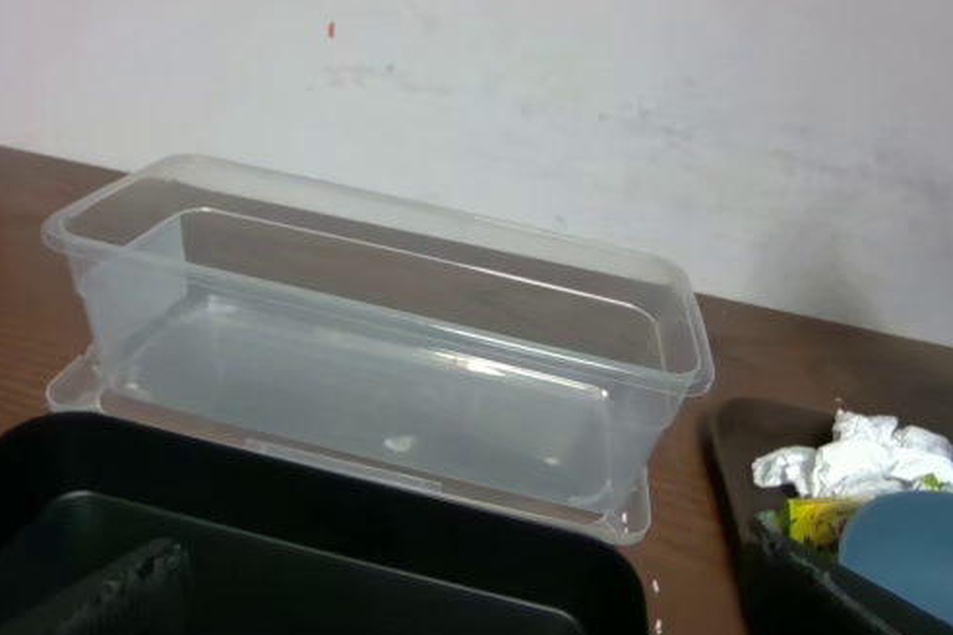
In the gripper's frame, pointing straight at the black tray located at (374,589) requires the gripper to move down.
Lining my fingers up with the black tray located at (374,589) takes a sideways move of 4 cm left.
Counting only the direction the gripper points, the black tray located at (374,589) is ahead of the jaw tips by 13 cm.
